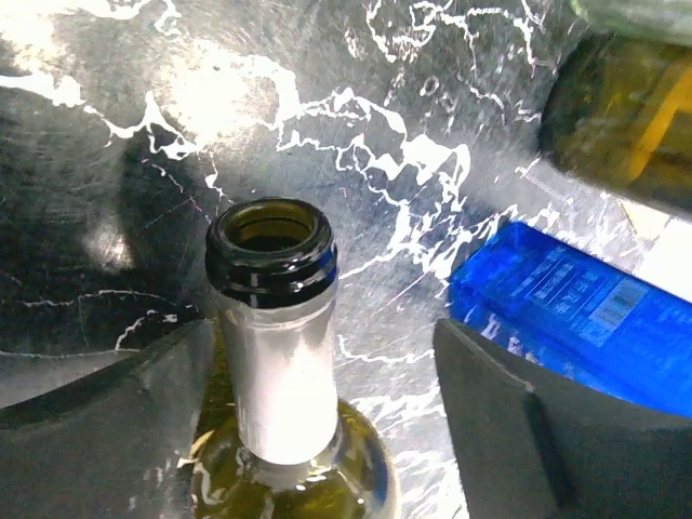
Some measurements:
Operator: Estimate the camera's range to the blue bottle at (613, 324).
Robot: It's roughly 21.0cm from the lens.
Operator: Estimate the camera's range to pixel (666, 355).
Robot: It's roughly 19.4cm from the lens.
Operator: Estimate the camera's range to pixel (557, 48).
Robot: It's roughly 21.2cm from the lens.
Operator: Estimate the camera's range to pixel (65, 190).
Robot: It's roughly 10.2cm from the lens.
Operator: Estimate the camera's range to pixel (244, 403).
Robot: It's roughly 12.2cm from the lens.
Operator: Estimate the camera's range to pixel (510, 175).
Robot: It's roughly 24.1cm from the lens.
